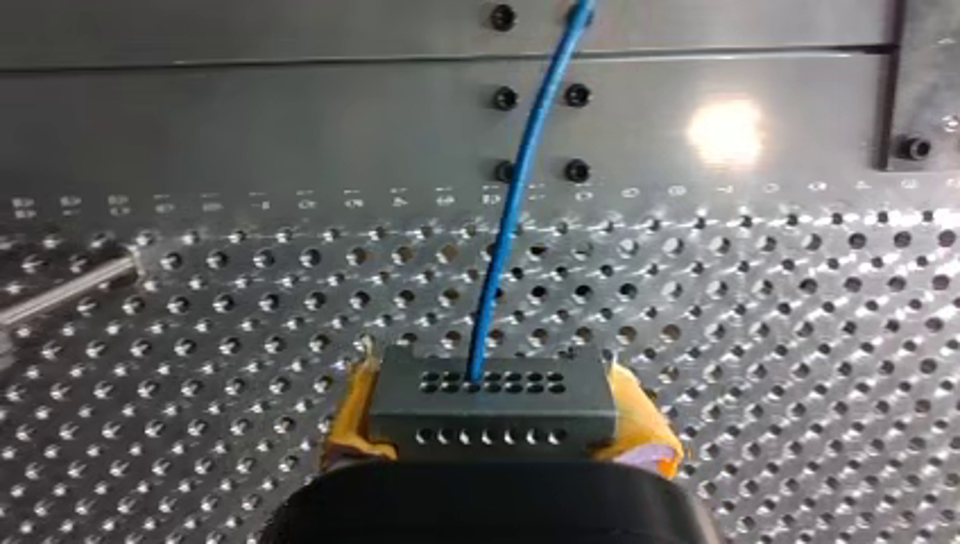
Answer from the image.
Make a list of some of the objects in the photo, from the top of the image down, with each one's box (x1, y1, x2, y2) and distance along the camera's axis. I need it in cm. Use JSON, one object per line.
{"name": "black screw", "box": [564, 84, 593, 109], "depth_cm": 28.2}
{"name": "black screw", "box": [491, 86, 518, 111], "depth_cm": 28.2}
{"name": "black screw", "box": [897, 136, 933, 161], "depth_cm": 28.3}
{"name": "black screw", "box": [564, 159, 591, 184], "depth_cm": 29.0}
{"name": "black screw", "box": [494, 161, 514, 184], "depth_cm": 29.0}
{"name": "silver metal rod", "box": [0, 256, 138, 329], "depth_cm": 28.3}

